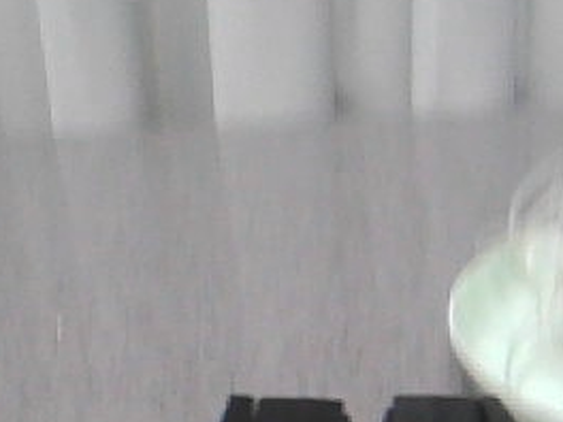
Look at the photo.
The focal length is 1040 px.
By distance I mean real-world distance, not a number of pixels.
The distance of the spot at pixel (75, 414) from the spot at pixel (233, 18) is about 41.3 centimeters.
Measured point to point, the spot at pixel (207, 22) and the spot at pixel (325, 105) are 10.0 centimeters apart.
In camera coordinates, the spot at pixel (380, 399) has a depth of 34.3 centimeters.
